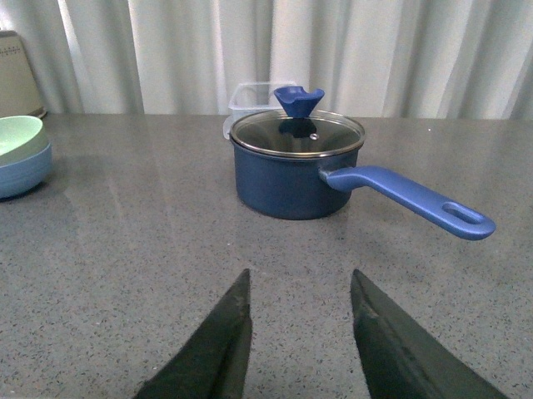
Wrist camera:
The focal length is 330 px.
How far from the tips of my gripper is the pot at (296, 174)? A rough figure will do. Tell me briefly.
Answer: Close to 0.27 m.
